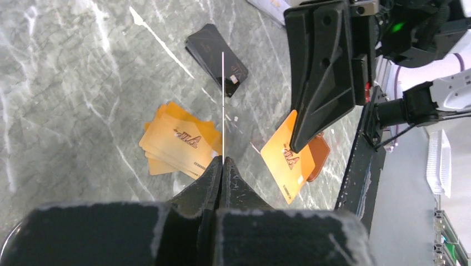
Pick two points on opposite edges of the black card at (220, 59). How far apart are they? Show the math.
Physical span ≈ 8.7 cm
Opposite edges: (196, 32), (240, 83)
Span in pixels = √((240 − 196)² + (83 − 32)²) = 67 px
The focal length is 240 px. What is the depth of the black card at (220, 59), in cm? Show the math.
Depth = focal length × physical span ÷ span in pixels = 240 × 8.7 ÷ 67 = 31.2 cm
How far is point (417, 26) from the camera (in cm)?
24.7
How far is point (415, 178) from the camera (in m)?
0.733
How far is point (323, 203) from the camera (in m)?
0.411
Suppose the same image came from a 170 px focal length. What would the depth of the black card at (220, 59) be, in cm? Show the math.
Depth = focal length × physical span ÷ span in pixels = 170 × 8.7 ÷ 67 = 22.1 cm
